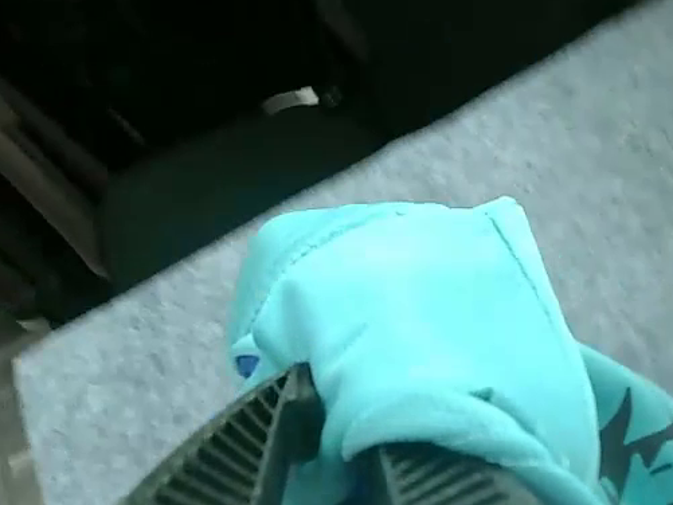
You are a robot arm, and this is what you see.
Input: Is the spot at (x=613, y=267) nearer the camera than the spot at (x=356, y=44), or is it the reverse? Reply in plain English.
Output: In the depth comparison of the spot at (x=613, y=267) and the spot at (x=356, y=44), the closer one is the spot at (x=613, y=267).
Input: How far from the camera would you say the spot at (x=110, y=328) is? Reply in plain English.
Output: The distance between the lens and the spot at (x=110, y=328) is 37 centimetres.
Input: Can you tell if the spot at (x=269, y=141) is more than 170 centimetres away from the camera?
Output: Nope
